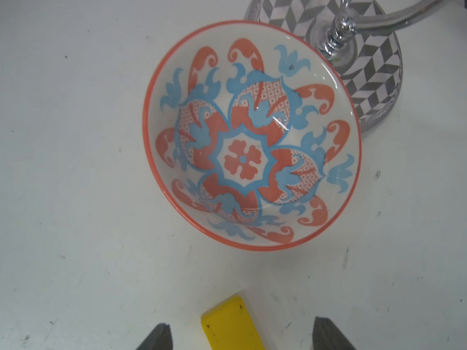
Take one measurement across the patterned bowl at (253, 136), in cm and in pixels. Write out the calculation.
Actual size: about 12.9 cm
Edges: (171, 49), (332, 222)
Size in pixels = sqrt((332 - 171)^2 + (222 - 49)^2) = 236 px
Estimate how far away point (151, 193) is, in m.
0.167
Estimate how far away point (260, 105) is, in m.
0.164
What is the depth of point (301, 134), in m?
0.167
